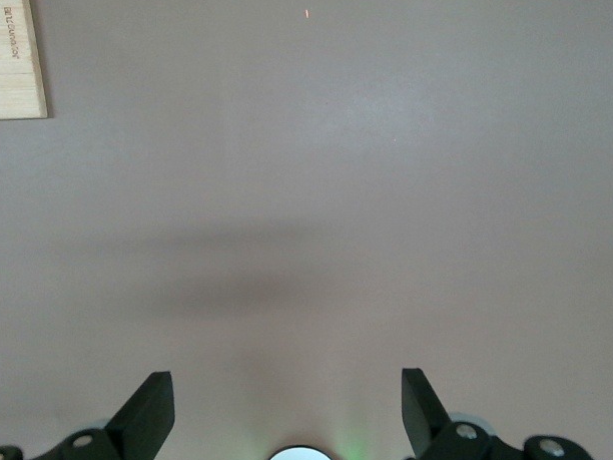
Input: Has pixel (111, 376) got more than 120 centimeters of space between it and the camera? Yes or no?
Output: No
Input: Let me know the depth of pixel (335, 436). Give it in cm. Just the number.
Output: 71.2
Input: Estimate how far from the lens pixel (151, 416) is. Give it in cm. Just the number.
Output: 13.0
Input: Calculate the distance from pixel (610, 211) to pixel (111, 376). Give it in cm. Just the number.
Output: 90.6
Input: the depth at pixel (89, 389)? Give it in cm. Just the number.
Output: 71.0
